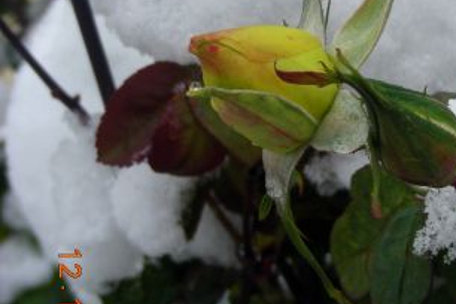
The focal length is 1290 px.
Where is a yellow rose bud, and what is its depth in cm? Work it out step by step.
Location: (261, 76)
Edge pixels: (198, 35), (321, 119)
Size in the image = √((321 - 198)² + (119 - 35)²) = 149 px
Real size ≈ 3.1 cm
Depth = focal length × real size / size in the image = 1290 × 3.1 / 149 = 26.8 cm
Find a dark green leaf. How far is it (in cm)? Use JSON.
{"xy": [400, 277], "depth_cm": 31.8}
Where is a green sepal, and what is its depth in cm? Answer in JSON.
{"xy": [288, 221], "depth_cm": 27.4}
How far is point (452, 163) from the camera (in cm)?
26.7
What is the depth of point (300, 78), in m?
0.270
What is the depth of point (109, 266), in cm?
41.4
